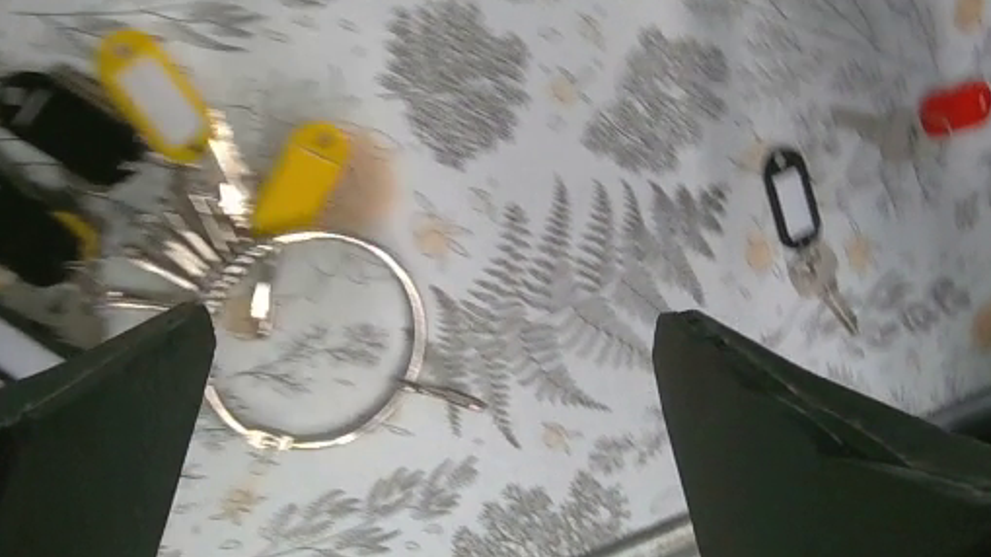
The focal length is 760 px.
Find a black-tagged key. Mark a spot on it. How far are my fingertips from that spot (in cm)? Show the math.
Where the fingertips would meet: pixel (429, 327), depth ≈ 14.9 cm
Black-tagged key: pixel (39, 110), depth ≈ 24.0 cm
Ahead = object depth - fingertip depth = 24.0 - 14.9 = 9.1 cm
Right of the fingertips ≈ -12.7 cm
Down from the fingertips ≈ -5.8 cm
Distance = sqrt(ahead^2 + right^2 + down^2) = sqrt(9.1^2 + (-12.7)^2 + (-5.8)^2) = 16.7 cm
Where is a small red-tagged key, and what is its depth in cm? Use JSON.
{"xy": [953, 110], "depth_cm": 36.5}
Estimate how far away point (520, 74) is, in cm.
29.6
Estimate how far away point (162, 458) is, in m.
0.12
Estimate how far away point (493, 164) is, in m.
0.30
